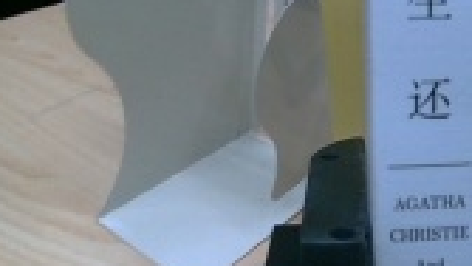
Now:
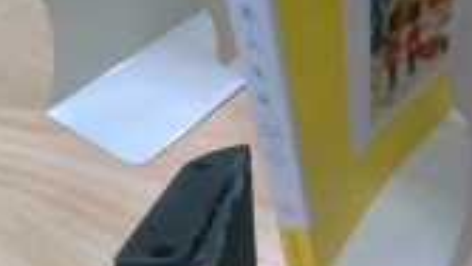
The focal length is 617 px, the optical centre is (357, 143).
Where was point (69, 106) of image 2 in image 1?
[121, 215]
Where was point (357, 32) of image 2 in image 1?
hidden
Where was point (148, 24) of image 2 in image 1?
[200, 144]
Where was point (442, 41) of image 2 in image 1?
out of view
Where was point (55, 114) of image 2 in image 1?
[107, 222]
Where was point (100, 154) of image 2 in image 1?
out of view
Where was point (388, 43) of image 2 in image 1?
out of view
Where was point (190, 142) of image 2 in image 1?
out of view
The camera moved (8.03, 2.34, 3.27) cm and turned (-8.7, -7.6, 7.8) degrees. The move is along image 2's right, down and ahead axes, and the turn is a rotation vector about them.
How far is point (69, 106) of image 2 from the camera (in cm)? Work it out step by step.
In image 1: (121, 215)
Lens distortion: small
With the camera's turn undone = (121, 215) rotated by (8.7, 7.6, -7.8) degrees = (217, 145)
Disparity in x = 217 − 69 = 148 px
Pixels from centre = 217 − 357 = -140 px
Depth = (focal length × move right − pixels from centre × move ahead) / disparity = (617 × 8.03 − (-140) × 3.27) / 148 = (4954.51 − (-457.8)) / 148 = 5412.31 / 148 = 36.6 cm
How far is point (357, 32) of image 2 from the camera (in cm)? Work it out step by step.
In image 1: hidden, so can't triangulate
Depth by eye ≈ 21.7 cm
